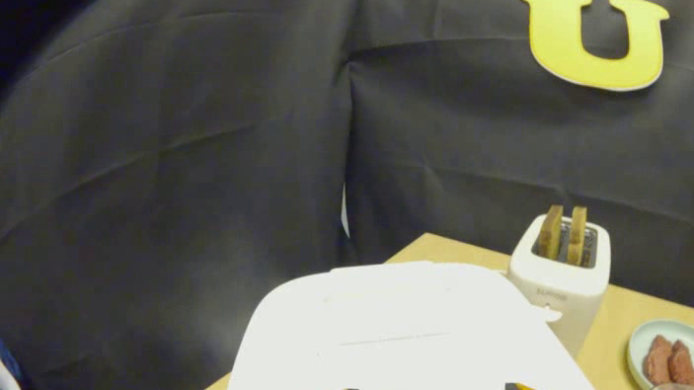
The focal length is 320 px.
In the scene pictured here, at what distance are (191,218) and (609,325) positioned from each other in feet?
3.16

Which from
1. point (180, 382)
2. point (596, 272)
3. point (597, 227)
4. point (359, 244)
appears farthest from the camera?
point (359, 244)

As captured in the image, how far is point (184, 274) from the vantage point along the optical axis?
0.73 metres

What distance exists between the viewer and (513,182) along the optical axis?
665 mm

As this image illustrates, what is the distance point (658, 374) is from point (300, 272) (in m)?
0.95

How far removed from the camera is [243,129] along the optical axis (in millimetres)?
785

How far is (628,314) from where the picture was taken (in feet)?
1.27

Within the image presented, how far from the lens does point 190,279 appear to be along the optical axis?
2.431 ft

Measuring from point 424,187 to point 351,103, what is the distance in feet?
1.26

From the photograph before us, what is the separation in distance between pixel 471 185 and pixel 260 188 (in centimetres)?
55.1

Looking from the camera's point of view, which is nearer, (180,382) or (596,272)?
(596,272)

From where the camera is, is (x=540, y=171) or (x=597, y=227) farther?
(x=540, y=171)

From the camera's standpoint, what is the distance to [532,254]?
0.37m

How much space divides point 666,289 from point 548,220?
1.473 ft

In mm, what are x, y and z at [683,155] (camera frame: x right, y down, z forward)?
(645, -151, 359)

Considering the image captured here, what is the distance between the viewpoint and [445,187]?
2.634 ft

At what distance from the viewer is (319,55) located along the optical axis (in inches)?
34.13

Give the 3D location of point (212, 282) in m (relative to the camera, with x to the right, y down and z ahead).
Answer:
(-0.379, 0.243, 0.780)

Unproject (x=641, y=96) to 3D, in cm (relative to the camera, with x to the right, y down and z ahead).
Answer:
(56.2, -28.6, 41.2)

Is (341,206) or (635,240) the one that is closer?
(635,240)

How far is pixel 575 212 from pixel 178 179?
821mm

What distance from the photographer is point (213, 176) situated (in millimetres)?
757

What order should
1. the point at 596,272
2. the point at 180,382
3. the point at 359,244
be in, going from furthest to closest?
the point at 359,244 → the point at 180,382 → the point at 596,272
